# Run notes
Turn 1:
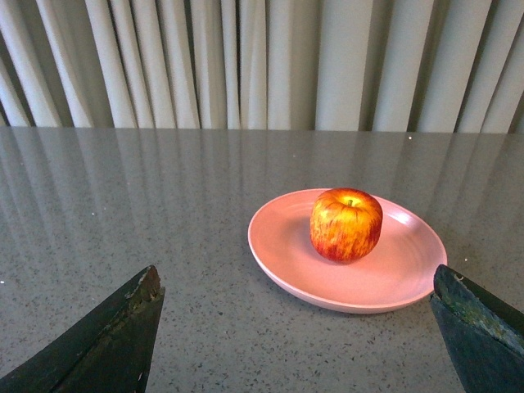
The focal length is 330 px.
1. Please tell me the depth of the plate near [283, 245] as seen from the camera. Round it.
Depth: 0.35 meters.
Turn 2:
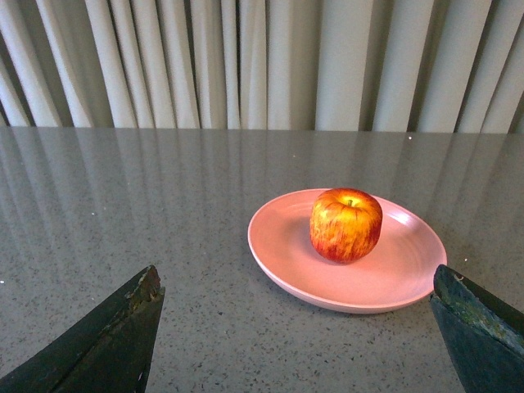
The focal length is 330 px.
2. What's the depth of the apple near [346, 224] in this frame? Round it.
Somewhere near 0.29 meters.
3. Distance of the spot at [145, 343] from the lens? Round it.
Looks like 0.09 meters.
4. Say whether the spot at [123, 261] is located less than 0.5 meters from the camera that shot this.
Yes
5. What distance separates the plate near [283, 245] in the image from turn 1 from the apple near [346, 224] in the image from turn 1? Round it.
Roughly 0.08 meters.
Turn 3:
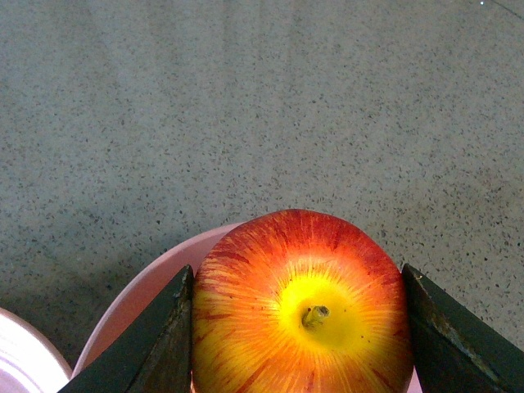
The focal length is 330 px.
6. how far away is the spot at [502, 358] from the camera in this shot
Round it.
Close to 0.06 meters.
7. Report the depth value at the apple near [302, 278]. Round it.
The depth is 0.09 meters.
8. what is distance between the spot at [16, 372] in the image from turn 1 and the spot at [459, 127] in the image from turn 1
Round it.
It's about 0.85 meters.
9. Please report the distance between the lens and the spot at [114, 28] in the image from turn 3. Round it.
Around 0.31 meters.
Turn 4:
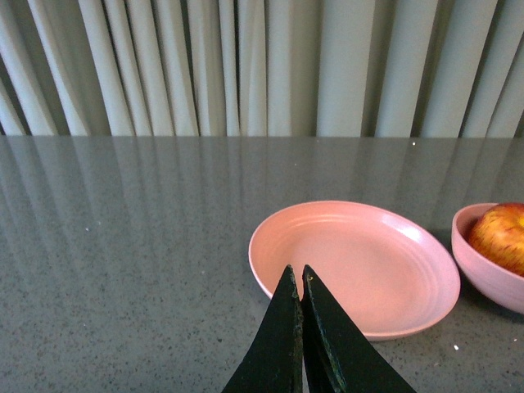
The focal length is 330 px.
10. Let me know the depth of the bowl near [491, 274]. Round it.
0.26 meters, roughly.
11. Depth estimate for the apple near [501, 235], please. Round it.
Looks like 0.29 meters.
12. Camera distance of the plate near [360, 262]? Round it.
Looks like 0.34 meters.
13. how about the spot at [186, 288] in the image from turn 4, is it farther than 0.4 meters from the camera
No
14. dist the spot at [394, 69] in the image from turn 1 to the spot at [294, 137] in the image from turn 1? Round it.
Looks like 0.24 meters.
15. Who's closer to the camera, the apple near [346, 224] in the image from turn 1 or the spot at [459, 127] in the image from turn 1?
The apple near [346, 224] in the image from turn 1 is in front.
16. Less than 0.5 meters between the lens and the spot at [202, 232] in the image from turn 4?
Yes
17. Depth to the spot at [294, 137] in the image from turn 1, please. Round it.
Depth: 0.69 meters.
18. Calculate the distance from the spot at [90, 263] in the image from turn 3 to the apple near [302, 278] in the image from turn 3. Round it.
Roughly 0.14 meters in a straight line.
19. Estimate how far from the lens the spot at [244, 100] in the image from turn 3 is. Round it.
I'd estimate 0.26 meters.
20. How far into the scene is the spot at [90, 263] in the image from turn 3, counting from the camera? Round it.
Estimated at 0.18 meters.
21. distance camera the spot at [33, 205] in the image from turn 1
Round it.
0.43 meters, roughly.
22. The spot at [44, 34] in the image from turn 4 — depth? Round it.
Looks like 0.59 meters.
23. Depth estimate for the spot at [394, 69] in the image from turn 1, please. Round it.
Depth: 0.66 meters.
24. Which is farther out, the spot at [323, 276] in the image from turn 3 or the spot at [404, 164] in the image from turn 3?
The spot at [404, 164] in the image from turn 3 sits farther back.
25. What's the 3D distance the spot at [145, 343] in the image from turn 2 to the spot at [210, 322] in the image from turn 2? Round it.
0.19 meters
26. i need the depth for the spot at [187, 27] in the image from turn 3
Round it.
0.32 meters or so.
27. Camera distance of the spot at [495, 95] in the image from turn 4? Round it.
Close to 0.65 meters.
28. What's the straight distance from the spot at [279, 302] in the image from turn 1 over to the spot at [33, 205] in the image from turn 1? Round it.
Estimated: 0.36 meters.
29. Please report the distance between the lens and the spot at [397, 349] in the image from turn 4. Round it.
Somewhere near 0.25 meters.
